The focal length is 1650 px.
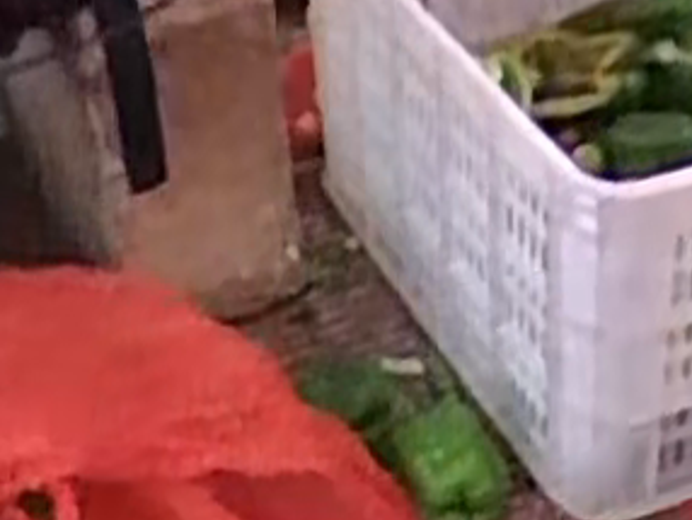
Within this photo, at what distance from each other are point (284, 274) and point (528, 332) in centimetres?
30.4

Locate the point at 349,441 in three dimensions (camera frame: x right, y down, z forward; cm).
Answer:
(0.2, 12.2, 110.5)

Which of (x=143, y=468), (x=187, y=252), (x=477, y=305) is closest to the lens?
(x=143, y=468)

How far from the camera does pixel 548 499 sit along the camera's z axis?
1.141m

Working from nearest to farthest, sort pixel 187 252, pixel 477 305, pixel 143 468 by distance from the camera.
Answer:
1. pixel 143 468
2. pixel 477 305
3. pixel 187 252

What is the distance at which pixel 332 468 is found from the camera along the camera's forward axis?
1.072 m

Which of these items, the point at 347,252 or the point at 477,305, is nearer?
the point at 477,305

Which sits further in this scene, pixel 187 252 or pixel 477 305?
pixel 187 252

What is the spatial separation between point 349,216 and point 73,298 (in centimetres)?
30.2

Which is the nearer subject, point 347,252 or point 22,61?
point 22,61

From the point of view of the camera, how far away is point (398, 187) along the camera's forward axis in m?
1.309

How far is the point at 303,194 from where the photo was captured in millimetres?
1368

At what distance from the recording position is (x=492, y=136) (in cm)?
109.6

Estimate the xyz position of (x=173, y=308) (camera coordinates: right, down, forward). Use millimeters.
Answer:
(-118, 33, 1133)

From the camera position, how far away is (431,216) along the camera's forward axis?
4.021ft

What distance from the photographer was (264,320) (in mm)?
1313

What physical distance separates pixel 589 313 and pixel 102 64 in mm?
389

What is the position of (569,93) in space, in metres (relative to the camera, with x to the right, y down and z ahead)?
(0.177, -0.132, 1.304)

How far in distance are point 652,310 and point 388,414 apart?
0.832ft

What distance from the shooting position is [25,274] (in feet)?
3.854

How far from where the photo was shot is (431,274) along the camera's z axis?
125.9 centimetres

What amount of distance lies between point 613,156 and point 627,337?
269mm

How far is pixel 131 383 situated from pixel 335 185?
35.0 cm
